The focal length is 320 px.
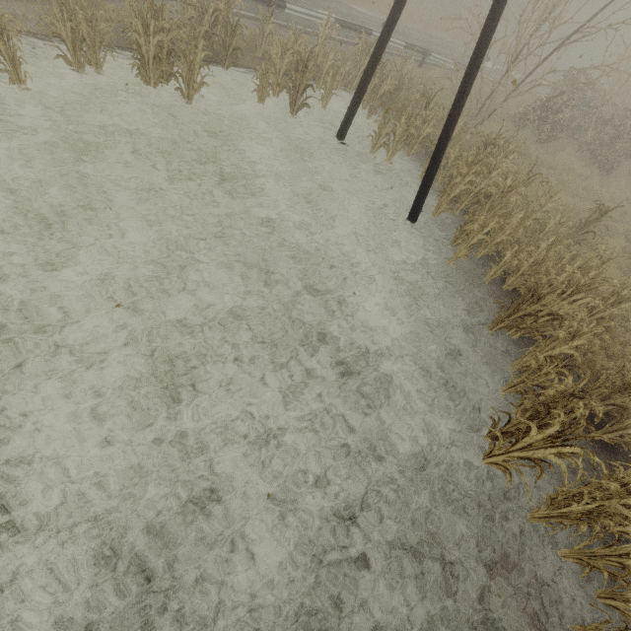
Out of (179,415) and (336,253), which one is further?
(336,253)

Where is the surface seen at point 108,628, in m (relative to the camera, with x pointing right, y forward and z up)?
(-1.94, 2.96, -2.94)

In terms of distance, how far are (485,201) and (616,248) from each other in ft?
23.0

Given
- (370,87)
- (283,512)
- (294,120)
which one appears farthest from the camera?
(370,87)

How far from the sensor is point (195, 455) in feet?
13.1

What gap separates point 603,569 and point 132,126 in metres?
11.4

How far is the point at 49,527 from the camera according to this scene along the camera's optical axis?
3.22 metres

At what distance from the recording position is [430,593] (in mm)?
3926

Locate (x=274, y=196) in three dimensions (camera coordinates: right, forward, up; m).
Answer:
(-0.97, 7.50, 2.82)

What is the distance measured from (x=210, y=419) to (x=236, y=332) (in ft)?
4.70

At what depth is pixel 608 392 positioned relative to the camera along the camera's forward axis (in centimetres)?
605

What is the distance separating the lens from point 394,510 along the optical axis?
14.3 feet

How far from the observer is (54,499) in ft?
11.0

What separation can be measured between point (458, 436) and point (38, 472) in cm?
577

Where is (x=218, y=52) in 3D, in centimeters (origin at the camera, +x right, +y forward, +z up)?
(-313, 1016, 846)

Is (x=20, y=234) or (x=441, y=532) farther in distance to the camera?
(x=20, y=234)

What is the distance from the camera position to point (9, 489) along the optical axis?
3.29 m

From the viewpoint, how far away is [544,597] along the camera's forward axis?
431 centimetres

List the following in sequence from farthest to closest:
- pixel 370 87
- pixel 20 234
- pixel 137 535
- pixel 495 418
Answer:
pixel 370 87, pixel 495 418, pixel 20 234, pixel 137 535

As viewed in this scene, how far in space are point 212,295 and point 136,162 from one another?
3.75 m

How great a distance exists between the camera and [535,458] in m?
4.47

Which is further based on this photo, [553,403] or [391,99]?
[391,99]

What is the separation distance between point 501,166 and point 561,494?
29.8 feet
